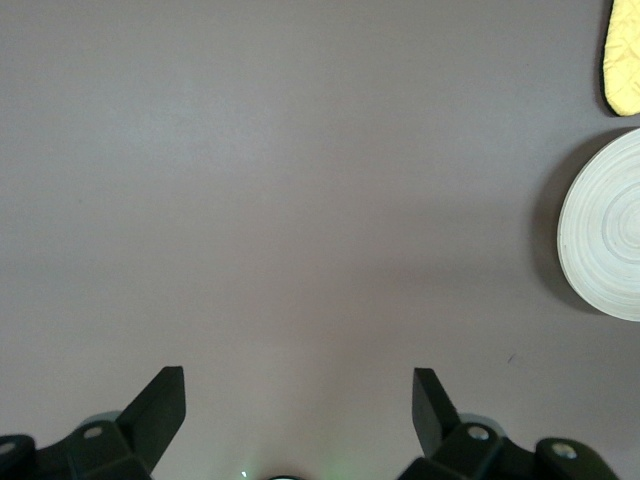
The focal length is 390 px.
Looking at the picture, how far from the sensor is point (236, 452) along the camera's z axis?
0.699 metres

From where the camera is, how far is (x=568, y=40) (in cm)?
56.3

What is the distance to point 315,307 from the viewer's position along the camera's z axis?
64.4 centimetres

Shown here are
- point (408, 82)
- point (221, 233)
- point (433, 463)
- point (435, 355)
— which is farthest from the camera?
point (435, 355)

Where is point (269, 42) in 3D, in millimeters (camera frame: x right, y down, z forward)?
(-78, -295, 563)

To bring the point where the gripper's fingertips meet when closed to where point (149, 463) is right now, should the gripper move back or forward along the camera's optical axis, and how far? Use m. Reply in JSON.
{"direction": "back", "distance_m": 0.041}

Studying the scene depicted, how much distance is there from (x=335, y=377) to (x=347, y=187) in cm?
32.6

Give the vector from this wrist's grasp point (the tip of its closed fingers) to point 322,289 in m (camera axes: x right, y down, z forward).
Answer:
(0.009, 0.012, 0.473)

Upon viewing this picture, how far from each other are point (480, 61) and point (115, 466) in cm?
64.3

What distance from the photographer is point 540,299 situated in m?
0.642

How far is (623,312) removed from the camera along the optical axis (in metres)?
0.623

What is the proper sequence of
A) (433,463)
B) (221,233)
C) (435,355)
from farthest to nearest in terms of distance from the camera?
(435,355), (221,233), (433,463)

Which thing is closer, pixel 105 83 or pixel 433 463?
pixel 433 463

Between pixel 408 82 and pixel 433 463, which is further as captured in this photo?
pixel 408 82

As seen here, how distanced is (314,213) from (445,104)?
0.844 feet

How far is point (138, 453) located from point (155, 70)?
58.9cm

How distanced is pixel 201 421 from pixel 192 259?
0.297 meters

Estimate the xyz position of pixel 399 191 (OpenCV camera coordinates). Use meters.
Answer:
(0.119, -0.083, 0.606)

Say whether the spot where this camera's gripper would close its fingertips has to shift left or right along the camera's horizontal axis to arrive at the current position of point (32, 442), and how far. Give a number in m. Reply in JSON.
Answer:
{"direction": "left", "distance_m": 0.069}

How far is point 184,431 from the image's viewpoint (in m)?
0.691

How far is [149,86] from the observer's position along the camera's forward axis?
1.887ft

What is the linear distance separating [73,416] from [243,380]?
1.034 ft

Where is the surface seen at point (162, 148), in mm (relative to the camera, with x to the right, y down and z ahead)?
(-247, -147, 593)

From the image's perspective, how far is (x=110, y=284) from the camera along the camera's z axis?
63.6 cm

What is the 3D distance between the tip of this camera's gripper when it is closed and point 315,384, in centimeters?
53.9

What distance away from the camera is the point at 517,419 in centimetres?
68.6

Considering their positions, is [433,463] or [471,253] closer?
[433,463]
